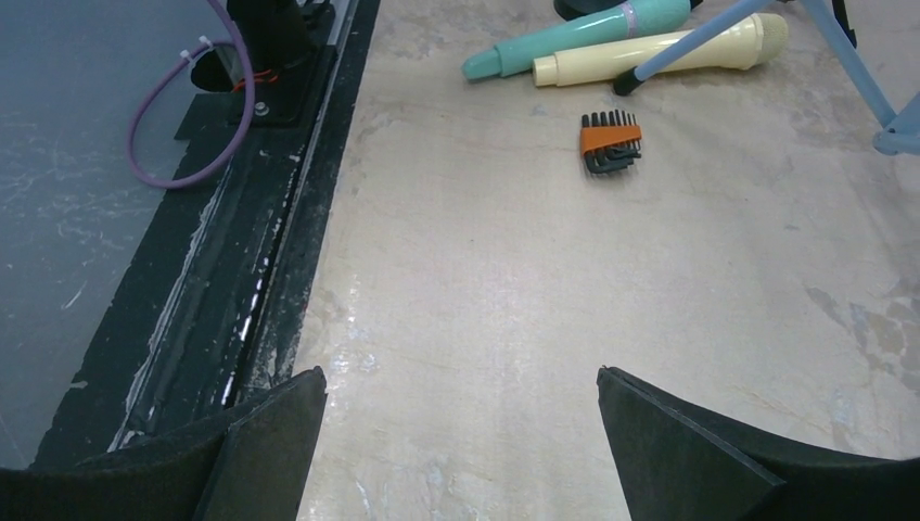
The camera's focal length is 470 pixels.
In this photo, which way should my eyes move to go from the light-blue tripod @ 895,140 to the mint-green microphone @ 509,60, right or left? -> left
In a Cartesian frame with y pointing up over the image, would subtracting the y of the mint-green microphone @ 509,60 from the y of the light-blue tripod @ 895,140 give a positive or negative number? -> negative
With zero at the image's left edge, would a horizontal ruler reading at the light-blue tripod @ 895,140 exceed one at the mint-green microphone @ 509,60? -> yes
